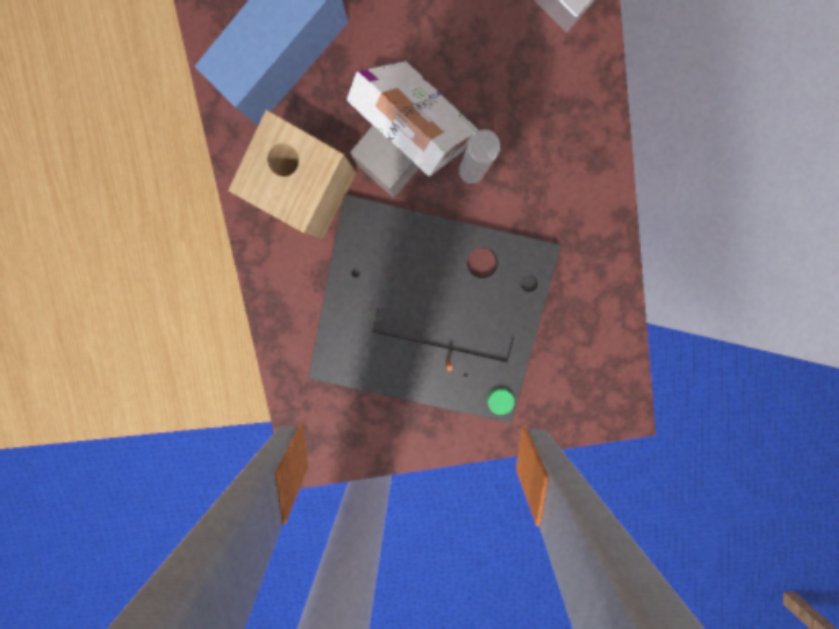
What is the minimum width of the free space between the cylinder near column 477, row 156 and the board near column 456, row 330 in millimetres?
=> 36 mm.
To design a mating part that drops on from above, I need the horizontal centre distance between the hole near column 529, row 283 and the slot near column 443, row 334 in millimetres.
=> 92 mm.
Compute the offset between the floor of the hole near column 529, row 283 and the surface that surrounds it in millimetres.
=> 7 mm.
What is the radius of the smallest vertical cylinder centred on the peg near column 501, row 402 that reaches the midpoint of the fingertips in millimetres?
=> 106 mm.
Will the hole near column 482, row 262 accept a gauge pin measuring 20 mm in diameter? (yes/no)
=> Yes.
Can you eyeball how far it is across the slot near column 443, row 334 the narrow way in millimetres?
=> 26 mm.
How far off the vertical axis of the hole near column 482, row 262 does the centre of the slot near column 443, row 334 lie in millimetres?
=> 76 mm.
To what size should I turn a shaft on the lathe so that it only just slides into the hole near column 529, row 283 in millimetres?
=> 16 mm.
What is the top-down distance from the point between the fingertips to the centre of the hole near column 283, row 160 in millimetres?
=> 171 mm.
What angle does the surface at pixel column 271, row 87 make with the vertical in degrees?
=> 0°.
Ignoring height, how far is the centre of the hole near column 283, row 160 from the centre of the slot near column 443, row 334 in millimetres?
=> 192 mm.
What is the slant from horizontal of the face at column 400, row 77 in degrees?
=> 48°.
